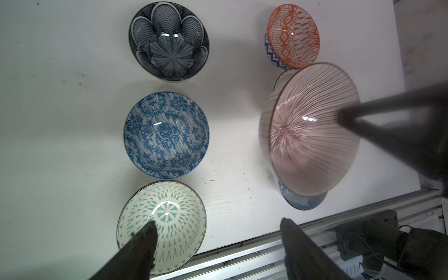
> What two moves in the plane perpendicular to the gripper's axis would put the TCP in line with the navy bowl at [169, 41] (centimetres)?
left by 9.1 / up by 10.5
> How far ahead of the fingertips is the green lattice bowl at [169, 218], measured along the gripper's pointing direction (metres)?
0.117
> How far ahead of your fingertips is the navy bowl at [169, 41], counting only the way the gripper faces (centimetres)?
25.0
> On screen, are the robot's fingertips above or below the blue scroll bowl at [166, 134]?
below
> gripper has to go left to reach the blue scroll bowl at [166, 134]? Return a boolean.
true
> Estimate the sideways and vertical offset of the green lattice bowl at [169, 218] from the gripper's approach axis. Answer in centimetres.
left by 8.8 / down by 14.5
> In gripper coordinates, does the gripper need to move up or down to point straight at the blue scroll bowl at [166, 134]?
down
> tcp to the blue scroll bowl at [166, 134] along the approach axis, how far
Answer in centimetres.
18.1
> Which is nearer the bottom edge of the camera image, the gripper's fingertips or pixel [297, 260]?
pixel [297, 260]
